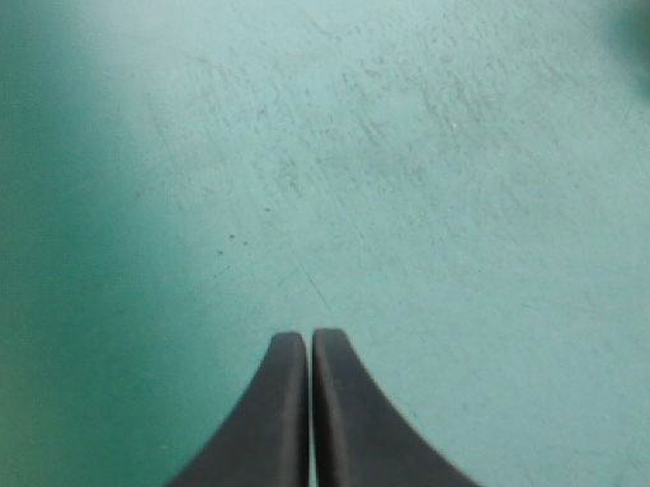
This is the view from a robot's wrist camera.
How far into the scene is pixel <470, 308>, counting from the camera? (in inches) It's 14.1 in away.
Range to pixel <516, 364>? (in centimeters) It's 33.8 cm away.
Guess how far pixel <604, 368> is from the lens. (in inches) Maybe 13.2 in.
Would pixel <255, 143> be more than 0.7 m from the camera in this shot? No
